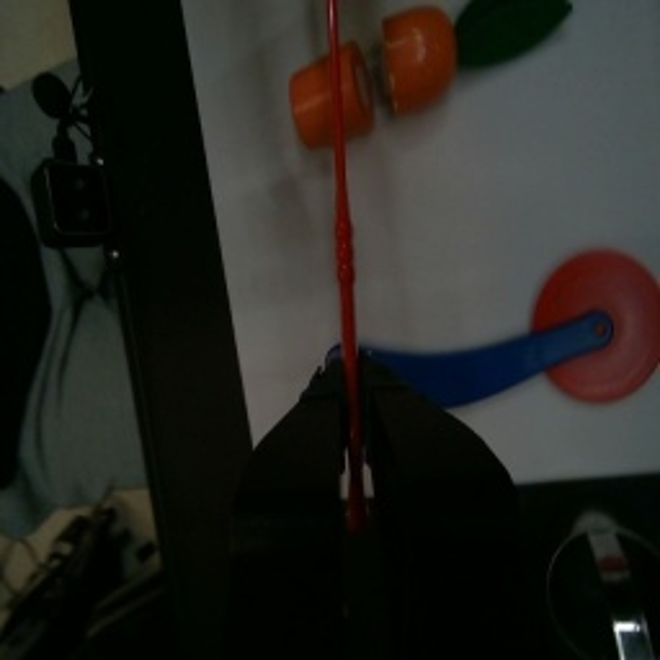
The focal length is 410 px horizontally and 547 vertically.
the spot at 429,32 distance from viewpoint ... 7.9 inches.
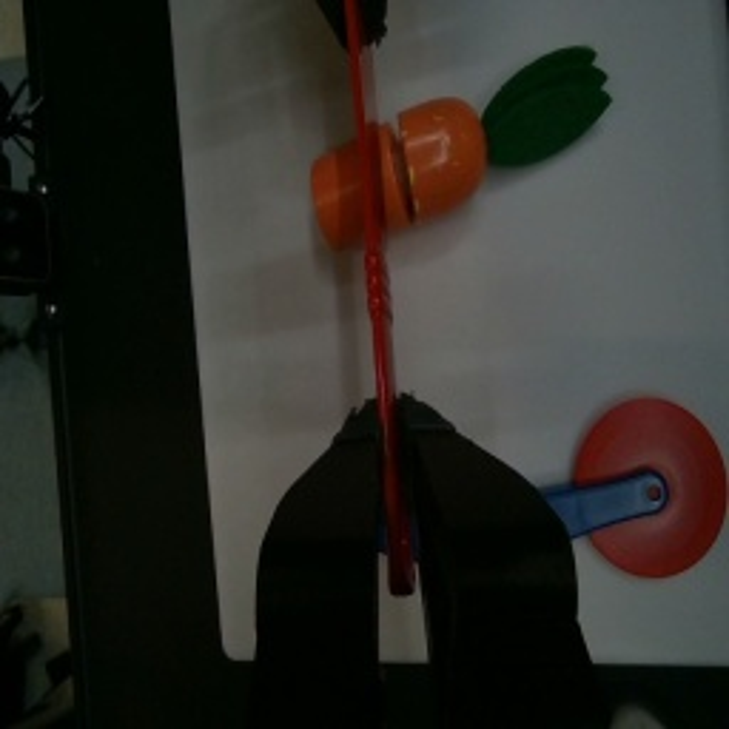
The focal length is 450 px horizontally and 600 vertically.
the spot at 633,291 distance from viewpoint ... 7.7 inches.
